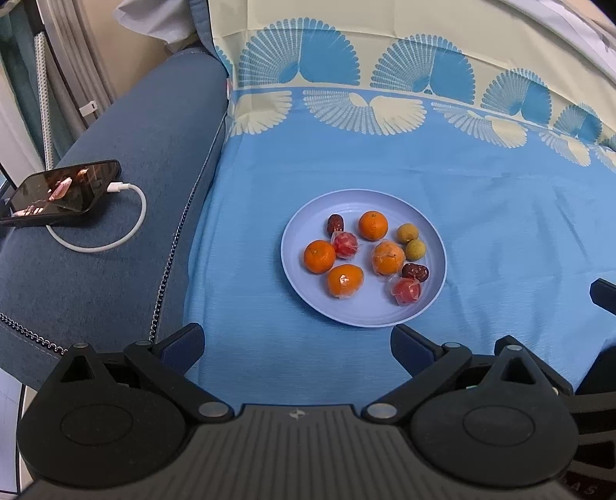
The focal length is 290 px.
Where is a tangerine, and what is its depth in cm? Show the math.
Location: (319, 254)
Edges: (319, 240), (319, 274)
Size in pixels = 274 - 240 = 34 px
True size ≈ 3.8 cm
Depth = focal length · true size / size in pixels = 290 · 3.8 / 34 = 32.4 cm
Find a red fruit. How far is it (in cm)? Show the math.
Location: (345, 244)
Edges: (332, 245), (358, 245)
Size in pixels = 358 - 332 = 26 px
True size ≈ 3.1 cm
Depth = focal length · true size / size in pixels = 290 · 3.1 / 26 = 34.6 cm
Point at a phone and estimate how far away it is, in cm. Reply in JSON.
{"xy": [58, 195], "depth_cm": 20.0}
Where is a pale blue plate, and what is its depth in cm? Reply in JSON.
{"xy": [373, 308], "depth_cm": 30.8}
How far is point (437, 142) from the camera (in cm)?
49.0
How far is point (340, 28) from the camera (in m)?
0.461
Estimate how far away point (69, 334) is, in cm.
16.3
